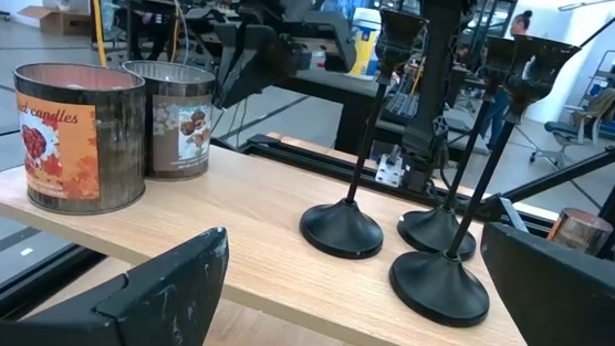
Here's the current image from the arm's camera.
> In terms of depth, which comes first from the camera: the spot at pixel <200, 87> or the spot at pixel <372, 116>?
The spot at pixel <372, 116>
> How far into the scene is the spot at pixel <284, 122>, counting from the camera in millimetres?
3523 millimeters
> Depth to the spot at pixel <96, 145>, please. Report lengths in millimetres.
234 millimeters
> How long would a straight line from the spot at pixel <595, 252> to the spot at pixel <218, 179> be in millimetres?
649 millimeters
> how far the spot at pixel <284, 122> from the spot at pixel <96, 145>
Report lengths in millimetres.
3325 millimeters
